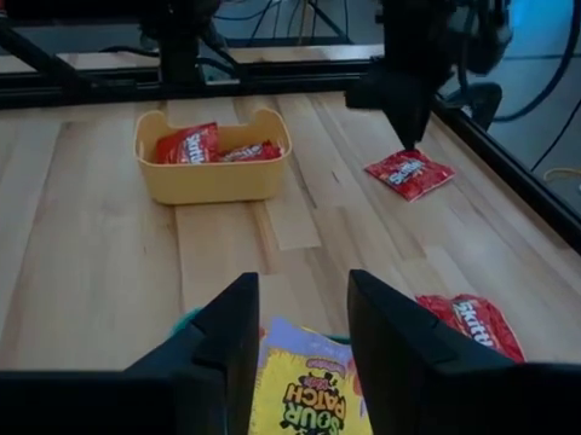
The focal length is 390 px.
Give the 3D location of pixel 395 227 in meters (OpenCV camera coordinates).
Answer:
(0.105, 0.010, 0.411)

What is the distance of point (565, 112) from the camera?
99.26 inches

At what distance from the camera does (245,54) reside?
655 millimetres

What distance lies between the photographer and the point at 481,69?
37.5 centimetres

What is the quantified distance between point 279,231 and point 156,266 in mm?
121

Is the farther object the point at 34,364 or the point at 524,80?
the point at 524,80

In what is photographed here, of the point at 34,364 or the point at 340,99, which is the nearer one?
the point at 34,364

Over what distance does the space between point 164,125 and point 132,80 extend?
164mm

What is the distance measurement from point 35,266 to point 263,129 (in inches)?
10.48

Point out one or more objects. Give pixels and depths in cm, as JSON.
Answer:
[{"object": "packet", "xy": [412, 175], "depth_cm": 46.4}]

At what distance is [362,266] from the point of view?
368mm

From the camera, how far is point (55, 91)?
508mm

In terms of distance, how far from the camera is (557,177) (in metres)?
2.014

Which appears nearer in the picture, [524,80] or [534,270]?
[534,270]

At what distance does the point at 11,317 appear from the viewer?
288mm

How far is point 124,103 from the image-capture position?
537 millimetres

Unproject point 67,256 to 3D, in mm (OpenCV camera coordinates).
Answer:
(-201, 35, 336)

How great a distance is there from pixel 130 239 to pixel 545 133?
8.405ft
